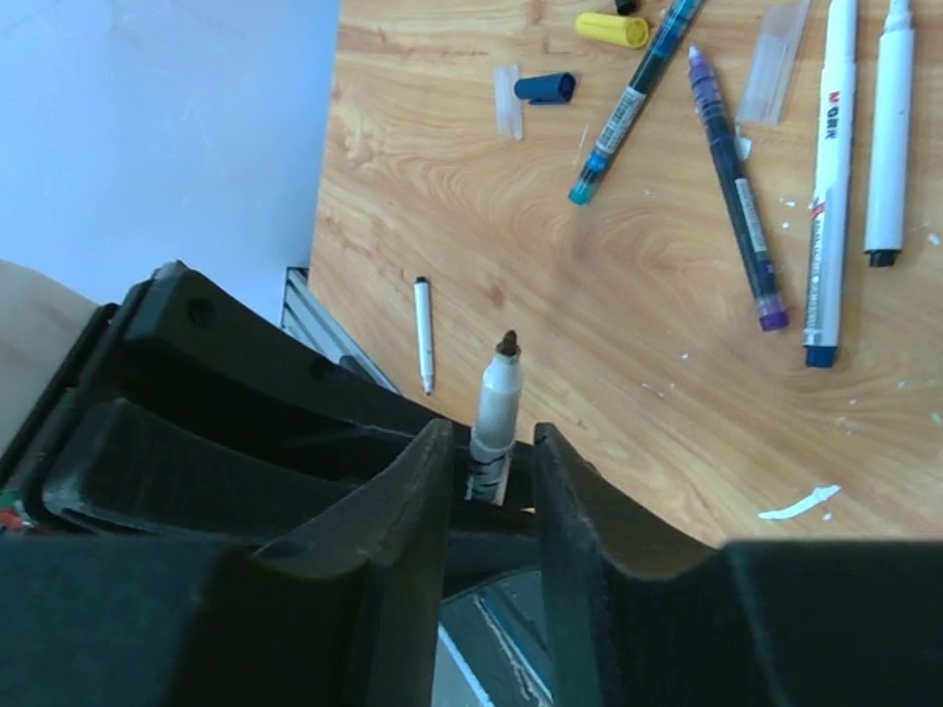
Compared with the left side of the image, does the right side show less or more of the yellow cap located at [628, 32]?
more

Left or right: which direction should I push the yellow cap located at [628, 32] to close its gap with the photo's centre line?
left

